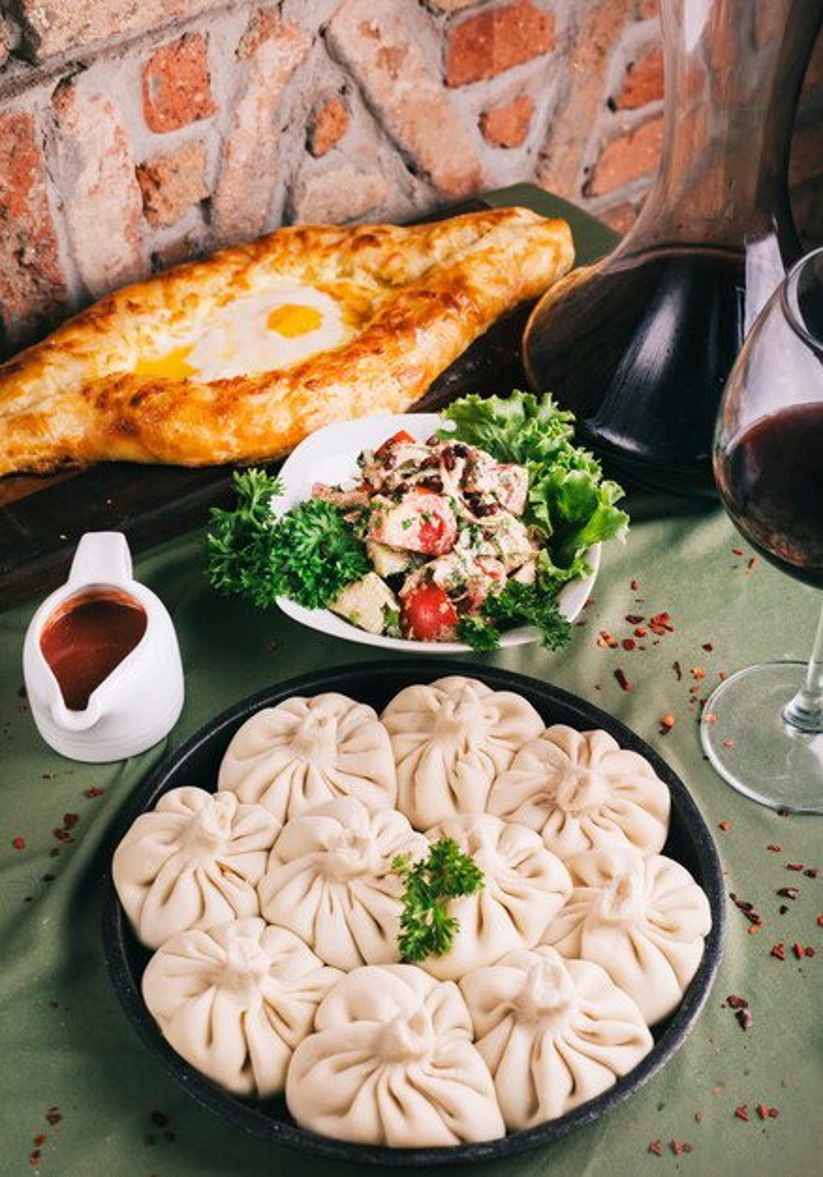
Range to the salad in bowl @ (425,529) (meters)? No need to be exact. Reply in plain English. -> The distance from the camera to the salad in bowl @ (425,529) is 0.89 meters.
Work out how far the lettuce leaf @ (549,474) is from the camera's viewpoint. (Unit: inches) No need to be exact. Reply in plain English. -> The distance from the camera to the lettuce leaf @ (549,474) is 36 inches.
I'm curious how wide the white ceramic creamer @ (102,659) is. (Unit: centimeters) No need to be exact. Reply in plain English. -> The true width of the white ceramic creamer @ (102,659) is 7 centimeters.
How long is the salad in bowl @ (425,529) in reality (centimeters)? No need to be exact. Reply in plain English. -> Tip to tip, the salad in bowl @ (425,529) measures about 19 centimeters.
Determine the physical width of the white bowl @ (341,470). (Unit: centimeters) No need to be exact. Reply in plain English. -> Edge to edge, the white bowl @ (341,470) spans 15 centimeters.
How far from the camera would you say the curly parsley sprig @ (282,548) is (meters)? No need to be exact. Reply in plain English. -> The z-distance from the camera to the curly parsley sprig @ (282,548) is 0.89 meters.
